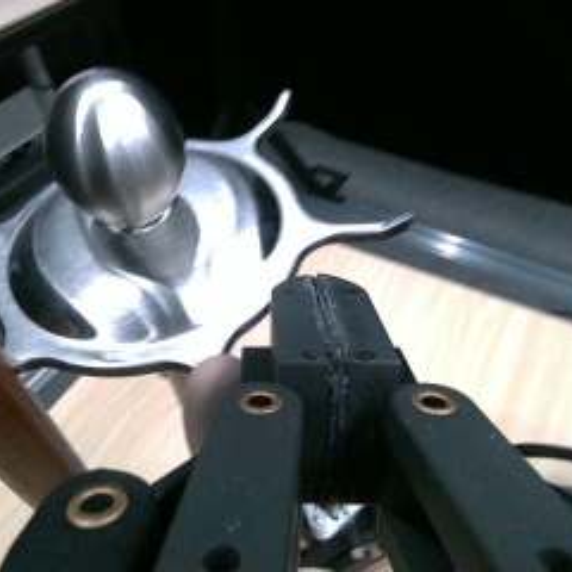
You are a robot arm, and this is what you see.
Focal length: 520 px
The real-world width of the round knob is close to 3.4 cm.
